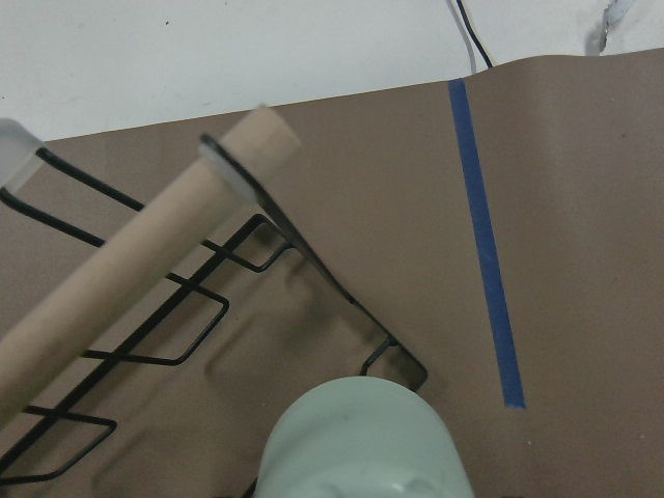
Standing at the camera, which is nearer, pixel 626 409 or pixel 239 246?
pixel 626 409

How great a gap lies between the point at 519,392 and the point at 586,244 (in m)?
0.09

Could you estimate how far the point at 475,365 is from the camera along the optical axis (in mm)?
257

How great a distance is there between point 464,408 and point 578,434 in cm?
5.7

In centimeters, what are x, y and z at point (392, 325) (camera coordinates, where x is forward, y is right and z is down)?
(26.8, 3.3, 4.1)

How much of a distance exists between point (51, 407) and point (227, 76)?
31.3 centimetres

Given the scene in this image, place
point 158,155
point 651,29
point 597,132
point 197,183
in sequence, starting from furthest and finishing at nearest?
1. point 651,29
2. point 158,155
3. point 597,132
4. point 197,183

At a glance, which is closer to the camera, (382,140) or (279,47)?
(382,140)

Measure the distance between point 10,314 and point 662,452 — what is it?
37.1cm

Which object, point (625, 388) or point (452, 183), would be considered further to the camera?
point (452, 183)

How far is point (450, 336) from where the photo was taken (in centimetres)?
26.2

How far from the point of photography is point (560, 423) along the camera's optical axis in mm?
244

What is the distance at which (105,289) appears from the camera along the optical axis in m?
0.10

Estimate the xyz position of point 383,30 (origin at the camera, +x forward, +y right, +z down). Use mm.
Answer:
(439, 46, -201)

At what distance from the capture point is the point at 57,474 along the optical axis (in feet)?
0.88

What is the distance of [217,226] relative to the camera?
101mm

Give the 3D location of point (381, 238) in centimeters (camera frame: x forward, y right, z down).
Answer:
(28.1, 2.8, -0.8)

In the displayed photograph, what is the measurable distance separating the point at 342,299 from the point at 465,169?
4.14 inches

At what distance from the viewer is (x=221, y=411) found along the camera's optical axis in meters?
0.27

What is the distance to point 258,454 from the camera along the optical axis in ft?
0.84

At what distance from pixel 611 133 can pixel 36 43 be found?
528 millimetres

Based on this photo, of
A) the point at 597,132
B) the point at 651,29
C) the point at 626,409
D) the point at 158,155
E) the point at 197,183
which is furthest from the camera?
the point at 651,29

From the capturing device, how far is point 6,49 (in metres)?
0.49
